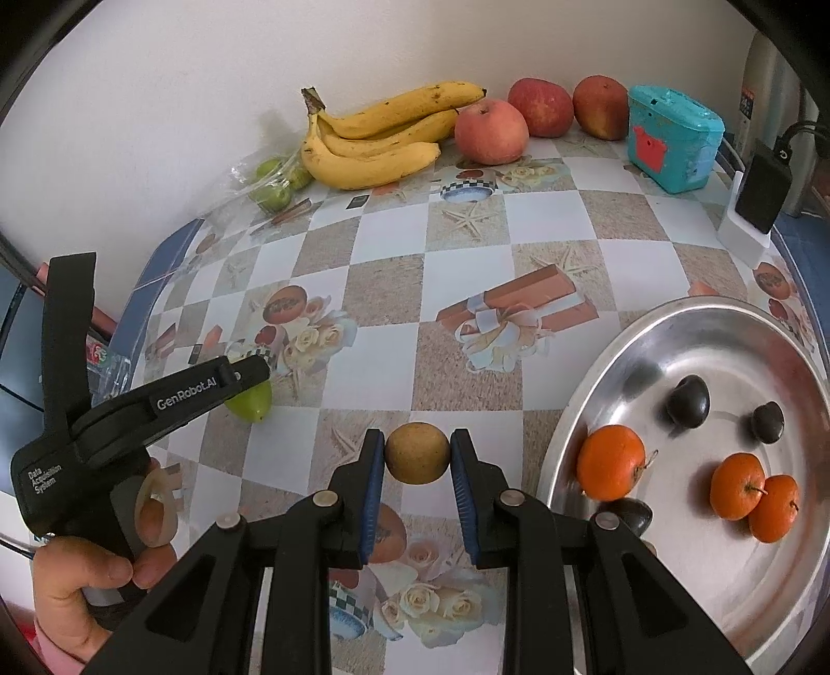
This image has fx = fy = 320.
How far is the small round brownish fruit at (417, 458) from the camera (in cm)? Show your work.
Real span ≈ 2.4 cm
Opposite edges: (417, 421), (417, 485)
Span in the image = 485 − 421 = 64 px
Depth = focal length × real span ÷ span in the image = 320 × 2.4 ÷ 64 = 12.0 cm
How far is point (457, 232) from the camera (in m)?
0.235
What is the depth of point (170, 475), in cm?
23.6
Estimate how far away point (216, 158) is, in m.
0.394
